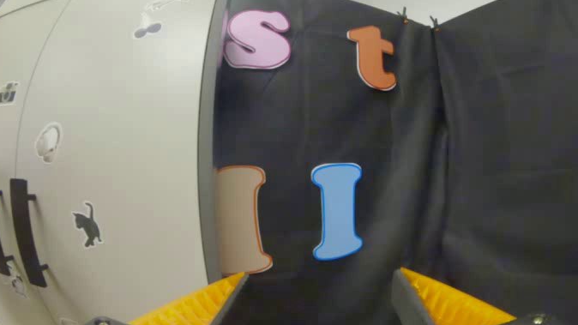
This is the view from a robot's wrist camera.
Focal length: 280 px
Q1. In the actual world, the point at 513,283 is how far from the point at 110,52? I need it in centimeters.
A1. Somewhere around 109.4 centimeters.

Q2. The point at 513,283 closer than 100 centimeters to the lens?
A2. Yes

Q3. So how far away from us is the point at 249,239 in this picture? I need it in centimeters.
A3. Estimated at 67.2 centimeters.

